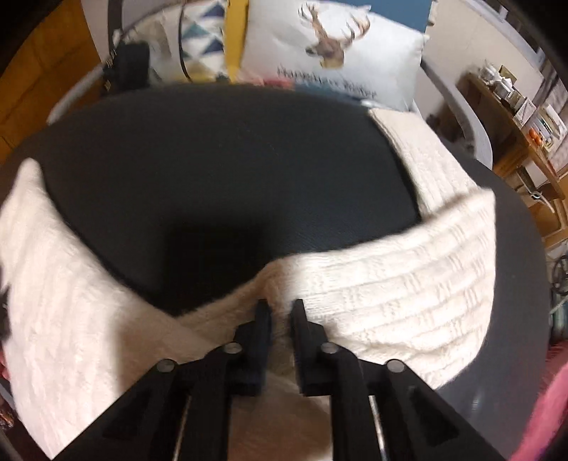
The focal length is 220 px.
I need to know which of pixel (248,283) and pixel (182,198) is farther from the camera.
Answer: pixel (182,198)
Relative to pixel (345,373), how far back does pixel (382,196) sit (cm)?
Answer: 9.8
How far into the scene is pixel (283,301), counting from the camera (cm)?
Answer: 11.5
Checking: how far is pixel (151,336) from my camera right now (cm)?
Answer: 10.1
Say how far pixel (283,301) is from pixel (248,283). (in cm)
Answer: 2.4
Depth reading at pixel (412,166) (cm)?
Answer: 16.5
What's the straight distance from pixel (151,336) over to pixel (382,196) (cm)?
Answer: 19.0
